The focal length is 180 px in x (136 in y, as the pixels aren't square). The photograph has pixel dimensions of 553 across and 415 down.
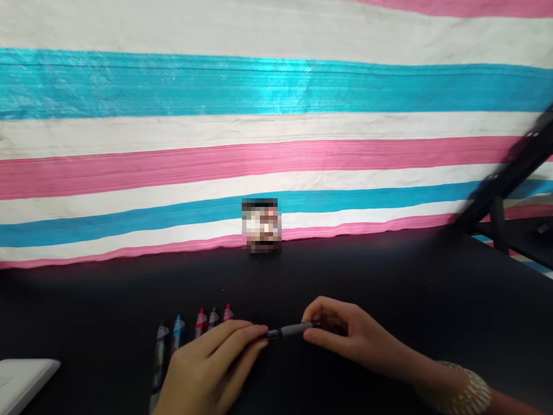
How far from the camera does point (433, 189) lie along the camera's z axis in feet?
1.357

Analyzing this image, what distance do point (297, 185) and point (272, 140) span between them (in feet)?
0.408

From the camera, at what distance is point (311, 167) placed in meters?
0.343

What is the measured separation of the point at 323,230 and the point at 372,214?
0.447 feet

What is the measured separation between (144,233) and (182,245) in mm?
82

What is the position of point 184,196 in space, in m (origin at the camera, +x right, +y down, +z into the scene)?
(-0.172, -0.027, 0.334)

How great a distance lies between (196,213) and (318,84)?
356mm

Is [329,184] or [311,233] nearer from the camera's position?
[329,184]

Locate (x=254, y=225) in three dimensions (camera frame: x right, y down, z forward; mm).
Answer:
(-51, 54, 415)

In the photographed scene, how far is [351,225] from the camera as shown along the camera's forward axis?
461mm

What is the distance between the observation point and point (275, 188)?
0.368 meters

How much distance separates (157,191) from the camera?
0.312 m

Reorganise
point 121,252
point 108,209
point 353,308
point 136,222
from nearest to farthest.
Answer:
point 353,308
point 108,209
point 136,222
point 121,252

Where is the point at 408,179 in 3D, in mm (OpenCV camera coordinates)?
(284, -79, 374)

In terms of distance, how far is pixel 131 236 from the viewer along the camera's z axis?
37.1 centimetres

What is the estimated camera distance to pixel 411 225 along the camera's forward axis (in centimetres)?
50.0

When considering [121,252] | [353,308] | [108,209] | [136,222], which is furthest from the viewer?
[121,252]

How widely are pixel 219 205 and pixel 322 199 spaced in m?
0.224

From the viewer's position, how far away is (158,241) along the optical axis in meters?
0.392

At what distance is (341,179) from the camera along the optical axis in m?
0.359

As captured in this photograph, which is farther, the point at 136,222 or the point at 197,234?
the point at 197,234

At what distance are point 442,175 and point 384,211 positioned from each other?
156 millimetres
